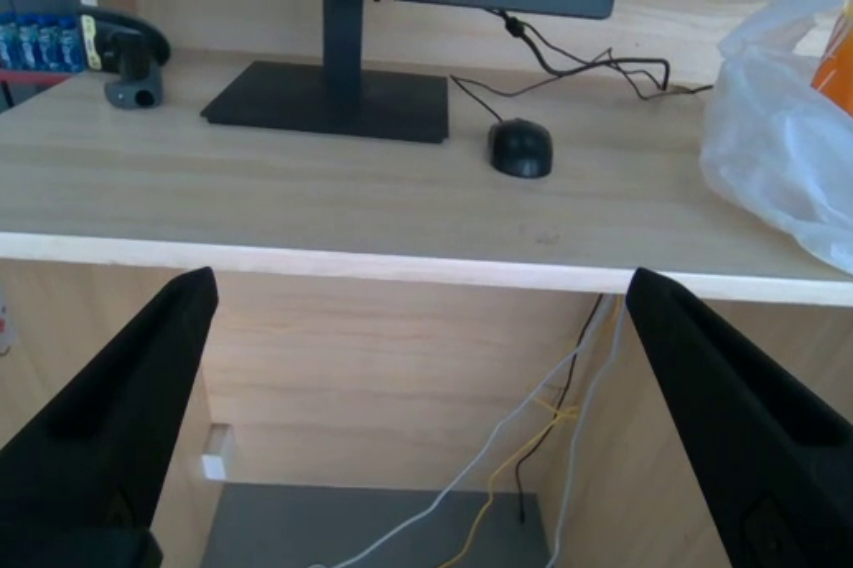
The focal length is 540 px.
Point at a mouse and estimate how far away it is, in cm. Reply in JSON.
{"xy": [521, 139], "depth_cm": 44.6}
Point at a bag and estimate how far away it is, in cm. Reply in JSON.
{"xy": [794, 162], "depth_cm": 35.5}
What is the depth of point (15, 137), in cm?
43.8
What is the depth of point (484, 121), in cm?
54.7
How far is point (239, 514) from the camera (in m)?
1.18
